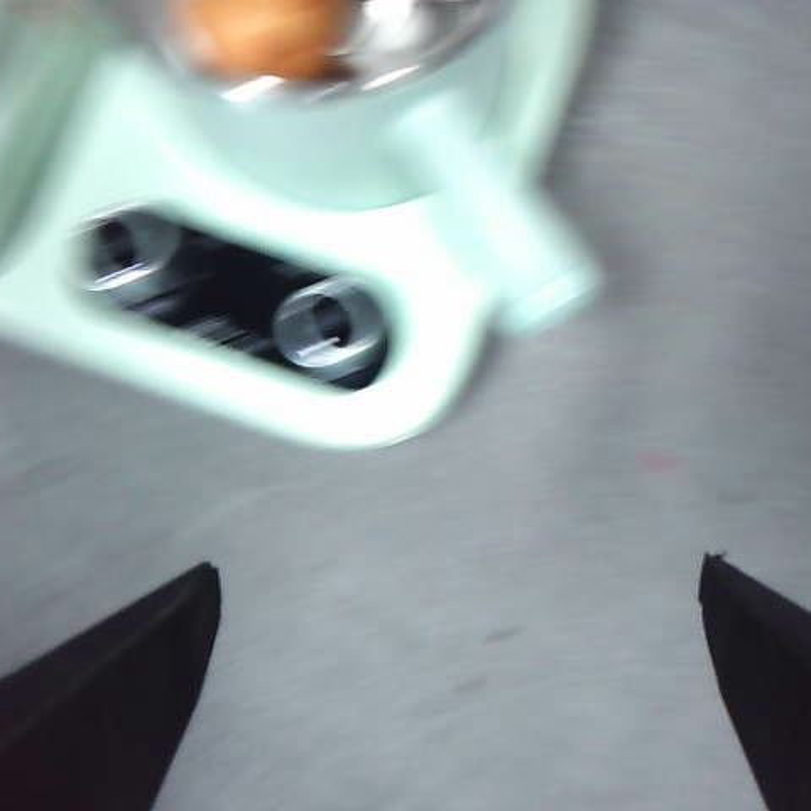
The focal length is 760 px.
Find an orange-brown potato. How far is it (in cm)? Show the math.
Pixel: (237, 38)
Edge pixels: (186, 39), (342, 39)
Span in the image = 342 - 186 = 156 px
Real span ~ 4.8 cm
Distance from the camera = focal length * real span / span in the image = 760 * 4.8 / 156 = 23.4 cm
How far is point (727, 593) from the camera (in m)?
0.11
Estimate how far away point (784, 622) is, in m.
0.10
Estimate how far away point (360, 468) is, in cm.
35.4
